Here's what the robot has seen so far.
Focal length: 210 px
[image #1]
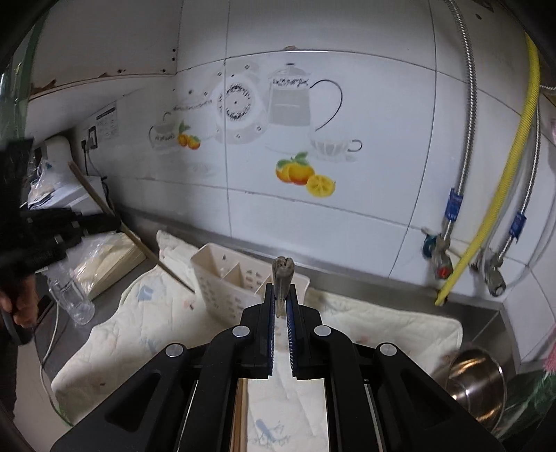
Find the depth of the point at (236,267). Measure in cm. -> 36.7
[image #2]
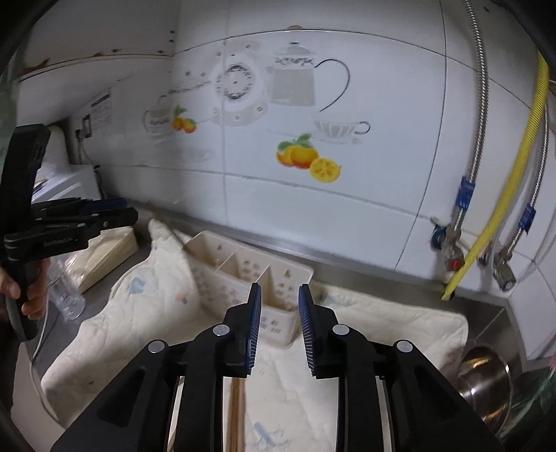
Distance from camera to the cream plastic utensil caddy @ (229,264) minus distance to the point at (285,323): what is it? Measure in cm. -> 5.5
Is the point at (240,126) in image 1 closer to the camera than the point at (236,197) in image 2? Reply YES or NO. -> YES
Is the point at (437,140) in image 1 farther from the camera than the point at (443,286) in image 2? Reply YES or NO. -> NO
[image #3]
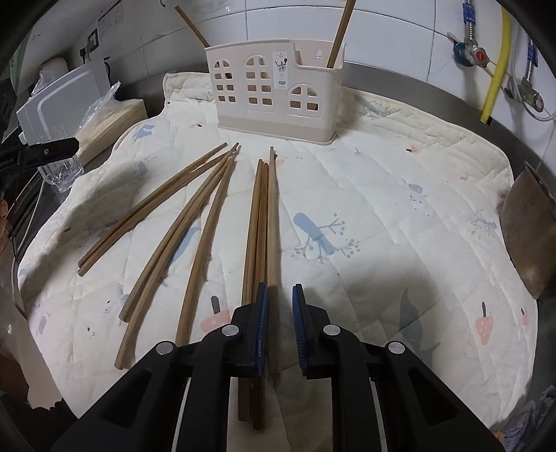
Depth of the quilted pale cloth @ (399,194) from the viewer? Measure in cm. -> 20.3
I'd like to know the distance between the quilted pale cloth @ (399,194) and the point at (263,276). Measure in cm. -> 17.0
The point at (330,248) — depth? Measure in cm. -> 16.2
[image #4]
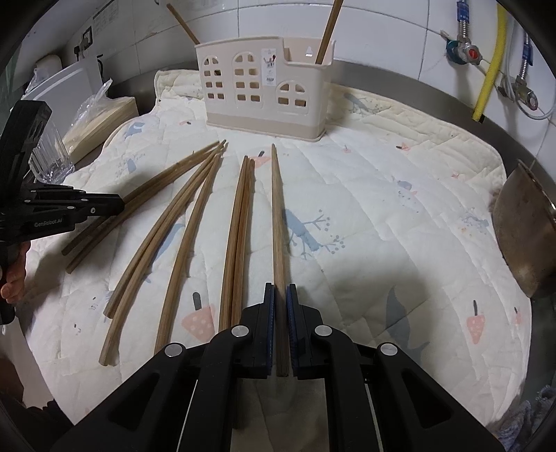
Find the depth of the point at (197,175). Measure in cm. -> 21.2
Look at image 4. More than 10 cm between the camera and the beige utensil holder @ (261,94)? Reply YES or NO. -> YES
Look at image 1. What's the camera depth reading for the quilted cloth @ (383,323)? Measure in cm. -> 35.8
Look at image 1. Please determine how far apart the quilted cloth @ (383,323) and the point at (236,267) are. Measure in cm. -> 30.1
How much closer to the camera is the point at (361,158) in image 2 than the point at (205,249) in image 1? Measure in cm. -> 10.4
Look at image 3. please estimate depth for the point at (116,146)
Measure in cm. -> 30.8
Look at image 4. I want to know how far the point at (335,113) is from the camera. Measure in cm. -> 30.1
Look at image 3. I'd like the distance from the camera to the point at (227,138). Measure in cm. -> 28.9
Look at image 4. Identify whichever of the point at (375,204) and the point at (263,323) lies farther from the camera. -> point at (375,204)
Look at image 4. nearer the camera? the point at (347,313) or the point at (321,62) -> point at (347,313)
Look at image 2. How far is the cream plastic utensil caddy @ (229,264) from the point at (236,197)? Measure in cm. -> 12.6
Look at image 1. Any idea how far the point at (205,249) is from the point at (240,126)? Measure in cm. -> 22.6
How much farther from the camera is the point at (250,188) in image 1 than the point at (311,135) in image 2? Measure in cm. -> 10.2
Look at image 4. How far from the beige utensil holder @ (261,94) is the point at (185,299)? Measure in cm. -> 25.3
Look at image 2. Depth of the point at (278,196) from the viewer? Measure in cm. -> 35.3
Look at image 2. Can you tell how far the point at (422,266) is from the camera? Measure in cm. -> 30.9
